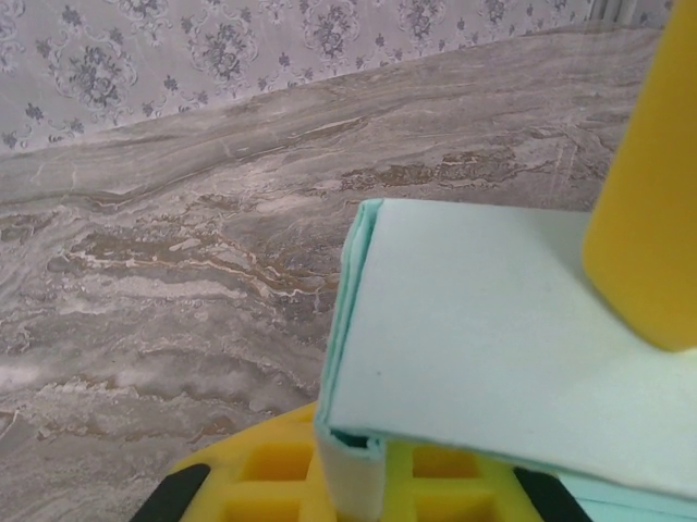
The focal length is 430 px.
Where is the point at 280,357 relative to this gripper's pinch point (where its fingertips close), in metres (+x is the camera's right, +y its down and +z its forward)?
(-0.031, 0.003, 0.078)

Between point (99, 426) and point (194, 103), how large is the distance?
0.354 m

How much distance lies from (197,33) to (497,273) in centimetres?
43.0

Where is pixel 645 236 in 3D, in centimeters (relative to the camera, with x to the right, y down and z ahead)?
(3.0, -0.3, 4.4)

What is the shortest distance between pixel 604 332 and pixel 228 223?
221mm

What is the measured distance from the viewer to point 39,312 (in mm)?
197

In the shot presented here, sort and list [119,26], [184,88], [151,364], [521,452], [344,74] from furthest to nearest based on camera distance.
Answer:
[344,74], [184,88], [119,26], [151,364], [521,452]

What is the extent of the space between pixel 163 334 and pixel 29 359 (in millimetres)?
55

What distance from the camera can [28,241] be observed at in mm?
242

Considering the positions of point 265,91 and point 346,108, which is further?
point 265,91

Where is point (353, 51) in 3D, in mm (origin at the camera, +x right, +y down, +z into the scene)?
(0, -234, 473)

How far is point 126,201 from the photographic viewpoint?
0.270 meters

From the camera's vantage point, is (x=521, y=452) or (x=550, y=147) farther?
(x=550, y=147)

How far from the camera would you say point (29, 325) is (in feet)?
0.629

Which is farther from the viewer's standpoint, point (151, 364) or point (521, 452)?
point (151, 364)

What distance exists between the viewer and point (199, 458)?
0.065 m

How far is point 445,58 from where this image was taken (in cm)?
46.4

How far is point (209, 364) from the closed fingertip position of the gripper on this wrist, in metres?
0.097

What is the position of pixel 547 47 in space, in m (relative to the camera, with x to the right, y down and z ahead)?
(0.217, -0.241, 0.476)

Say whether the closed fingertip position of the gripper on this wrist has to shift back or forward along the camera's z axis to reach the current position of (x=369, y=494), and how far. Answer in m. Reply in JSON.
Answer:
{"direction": "back", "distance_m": 0.045}

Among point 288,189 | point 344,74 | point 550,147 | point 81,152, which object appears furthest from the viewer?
point 344,74

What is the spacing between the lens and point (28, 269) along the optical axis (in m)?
0.223

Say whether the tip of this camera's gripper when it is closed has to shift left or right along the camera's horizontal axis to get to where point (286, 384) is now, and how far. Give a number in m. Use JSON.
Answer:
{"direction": "left", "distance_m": 0.026}

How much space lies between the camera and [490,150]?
29.5 cm

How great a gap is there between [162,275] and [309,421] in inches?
6.44

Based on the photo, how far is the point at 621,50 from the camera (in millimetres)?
453

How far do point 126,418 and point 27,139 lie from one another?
13.55 inches
